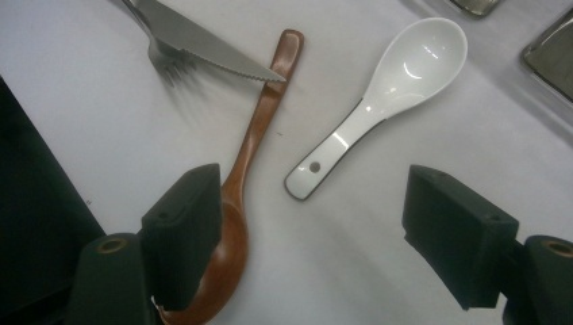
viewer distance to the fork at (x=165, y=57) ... 195 mm
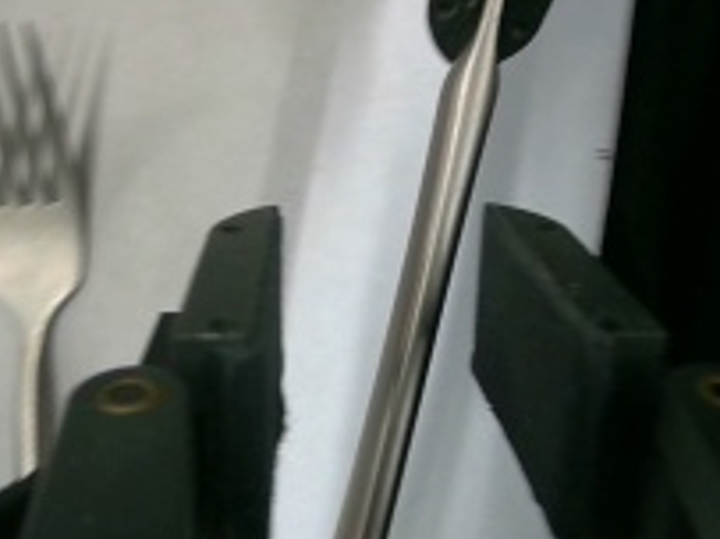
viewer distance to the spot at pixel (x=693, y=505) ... 66 mm
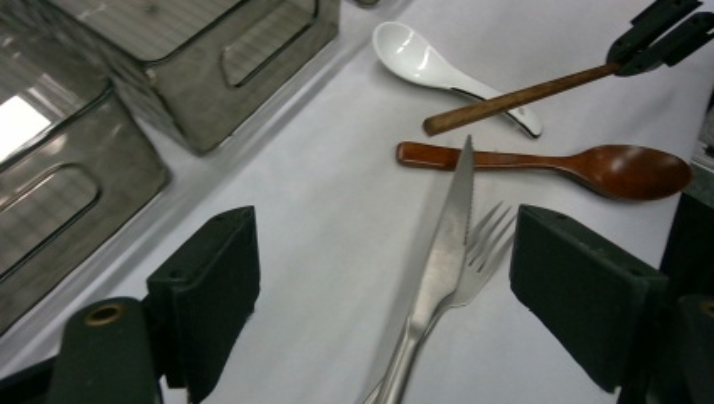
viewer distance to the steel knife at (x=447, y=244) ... 199 mm
